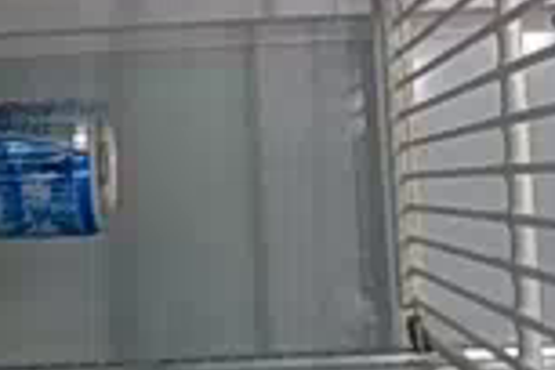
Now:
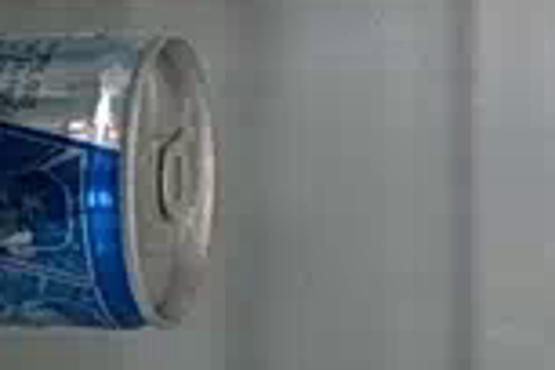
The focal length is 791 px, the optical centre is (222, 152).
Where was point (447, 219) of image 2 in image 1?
[246, 194]
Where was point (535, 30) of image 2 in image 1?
[291, 78]
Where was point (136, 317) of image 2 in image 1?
[94, 226]
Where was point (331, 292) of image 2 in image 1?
[178, 245]
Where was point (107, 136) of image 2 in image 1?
[81, 147]
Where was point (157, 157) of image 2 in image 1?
[99, 157]
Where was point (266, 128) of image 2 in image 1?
[131, 143]
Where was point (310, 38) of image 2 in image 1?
[156, 85]
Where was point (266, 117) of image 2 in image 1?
[131, 137]
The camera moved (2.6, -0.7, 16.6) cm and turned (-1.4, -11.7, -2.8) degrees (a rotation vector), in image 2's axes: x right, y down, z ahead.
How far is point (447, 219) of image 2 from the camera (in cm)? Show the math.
Match in image 1: (246, 194)
Lens distortion: small
Corrected for the turn = (246, 194) rotated by (1.4, 11.7, 2.8) degrees = (409, 181)
Parallax in x = 409 - 447 = -38 px
Pixels from centre = 409 - 222 = 187 px
Depth = (focal length * move right - pixels from centre * move ahead) / parallax = (791 * 2.6 - 187 * 16.6) / (-38) = (2056.6 - 3104.2) / (-38) = -1047.6 / (-38) = 27.6 cm
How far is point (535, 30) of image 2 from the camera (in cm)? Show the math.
Match in image 1: (291, 78)
Lens distortion: small
Corrected for the turn = (291, 78) rotated by (1.4, 11.7, 2.8) degrees = (464, 63)
Parallax in x = 464 - 535 = -71 px
Pixels from centre = 464 - 222 = 242 px
Depth = (focal length * move right - pixels from centre * move ahead) / parallax = (791 * 2.6 - 242 * 16.6) / (-71) = (2056.6 - 4017.2) / (-71) = -1960.6 / (-71) = 27.6 cm
